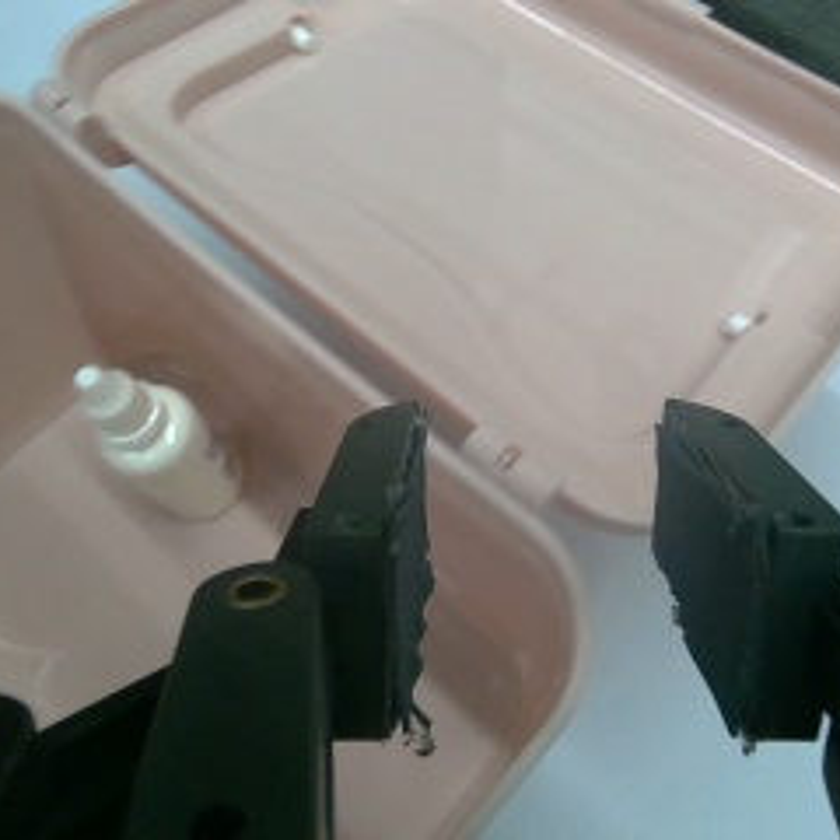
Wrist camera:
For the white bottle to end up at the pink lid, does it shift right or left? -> right
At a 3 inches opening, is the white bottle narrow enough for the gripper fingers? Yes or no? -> Yes.
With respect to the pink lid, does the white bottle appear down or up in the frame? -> down
